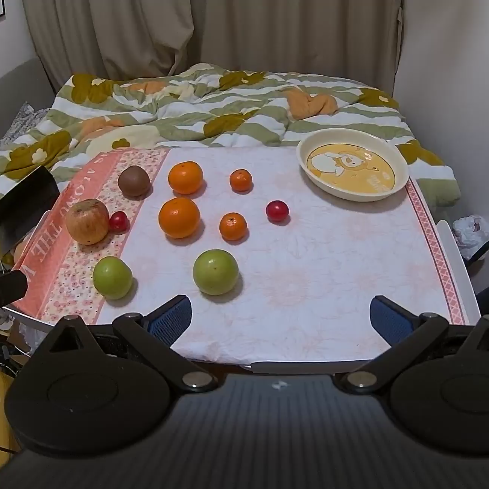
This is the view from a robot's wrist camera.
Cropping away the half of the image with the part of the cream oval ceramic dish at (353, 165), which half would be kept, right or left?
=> Left
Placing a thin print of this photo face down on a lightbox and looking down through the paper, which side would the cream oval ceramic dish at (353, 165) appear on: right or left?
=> Left
